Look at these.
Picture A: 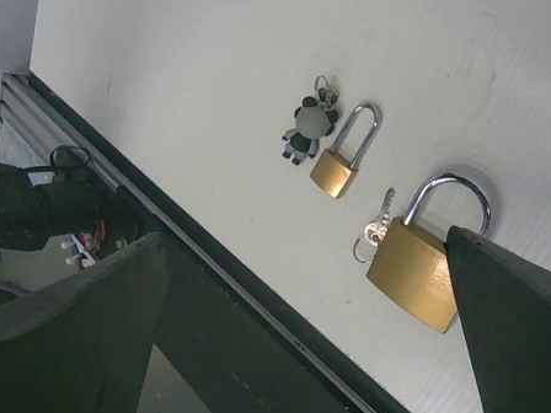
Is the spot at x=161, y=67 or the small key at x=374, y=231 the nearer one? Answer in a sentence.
The closer one is the small key at x=374, y=231.
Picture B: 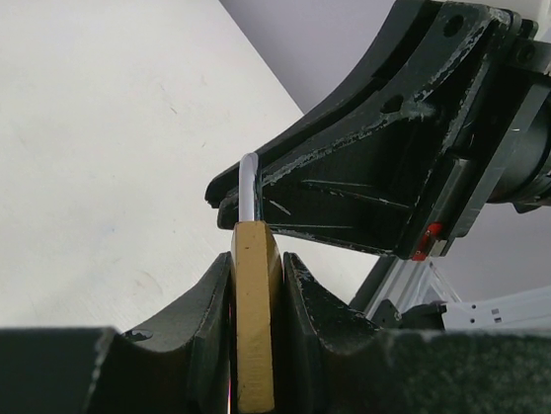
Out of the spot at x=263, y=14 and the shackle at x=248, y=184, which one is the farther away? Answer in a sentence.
The spot at x=263, y=14 lies farther out.
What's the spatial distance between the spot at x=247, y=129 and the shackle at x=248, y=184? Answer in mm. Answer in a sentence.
It's about 550 millimetres.
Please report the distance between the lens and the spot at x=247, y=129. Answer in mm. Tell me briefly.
Estimated at 664 millimetres.
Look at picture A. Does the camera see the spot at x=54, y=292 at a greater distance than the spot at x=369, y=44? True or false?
false
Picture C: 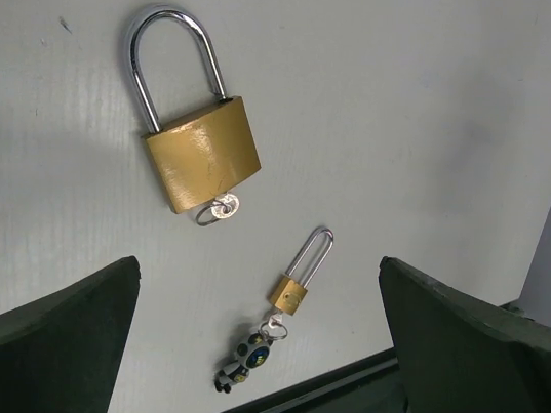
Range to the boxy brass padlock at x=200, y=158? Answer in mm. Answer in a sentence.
It's 235 millimetres away.
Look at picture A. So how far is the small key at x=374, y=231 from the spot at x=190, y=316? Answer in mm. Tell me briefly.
roughly 246 millimetres
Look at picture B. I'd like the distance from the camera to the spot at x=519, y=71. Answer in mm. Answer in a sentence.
It's 138 millimetres away.
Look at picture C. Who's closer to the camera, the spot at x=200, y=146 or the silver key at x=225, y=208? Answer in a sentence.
The spot at x=200, y=146 is closer to the camera.
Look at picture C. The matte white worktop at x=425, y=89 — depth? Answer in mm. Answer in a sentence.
I'd estimate 389 millimetres.
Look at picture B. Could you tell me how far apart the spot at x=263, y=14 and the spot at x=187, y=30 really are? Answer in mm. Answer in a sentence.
They're about 200 millimetres apart.
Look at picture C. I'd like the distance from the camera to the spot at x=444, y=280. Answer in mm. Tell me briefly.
Approximately 534 millimetres.
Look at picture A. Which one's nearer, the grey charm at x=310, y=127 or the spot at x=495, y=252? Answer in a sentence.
The spot at x=495, y=252 is the nearer one.
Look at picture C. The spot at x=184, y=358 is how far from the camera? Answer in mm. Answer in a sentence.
The camera is 290 millimetres from the spot at x=184, y=358.
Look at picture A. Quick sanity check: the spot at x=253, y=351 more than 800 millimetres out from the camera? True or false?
false
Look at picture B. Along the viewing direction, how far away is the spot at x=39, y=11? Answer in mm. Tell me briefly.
504 millimetres or so.
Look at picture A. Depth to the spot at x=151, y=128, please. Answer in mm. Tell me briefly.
519 millimetres.
